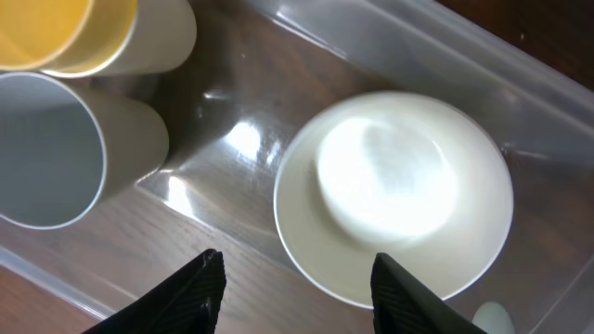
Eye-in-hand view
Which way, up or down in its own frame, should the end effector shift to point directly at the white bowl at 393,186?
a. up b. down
b
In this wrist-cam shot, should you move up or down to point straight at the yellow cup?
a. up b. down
a
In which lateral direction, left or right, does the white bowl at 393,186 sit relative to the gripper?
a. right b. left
a
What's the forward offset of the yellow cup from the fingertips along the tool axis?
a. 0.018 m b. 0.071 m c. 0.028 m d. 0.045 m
d
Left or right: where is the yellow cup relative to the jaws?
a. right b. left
b
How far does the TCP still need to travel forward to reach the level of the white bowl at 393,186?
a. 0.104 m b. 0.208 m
a
